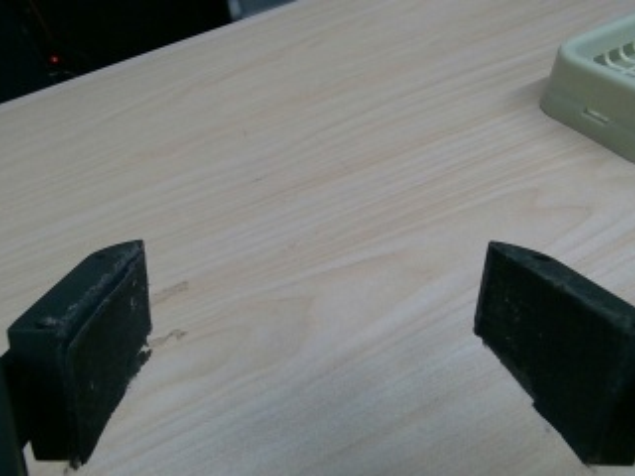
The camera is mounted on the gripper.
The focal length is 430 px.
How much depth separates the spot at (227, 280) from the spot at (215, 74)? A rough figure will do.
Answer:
15cm
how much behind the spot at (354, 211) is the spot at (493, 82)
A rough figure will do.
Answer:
6cm
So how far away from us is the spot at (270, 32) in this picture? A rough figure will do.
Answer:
40cm
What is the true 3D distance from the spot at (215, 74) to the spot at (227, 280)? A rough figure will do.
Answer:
22cm
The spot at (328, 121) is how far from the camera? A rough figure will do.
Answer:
29cm
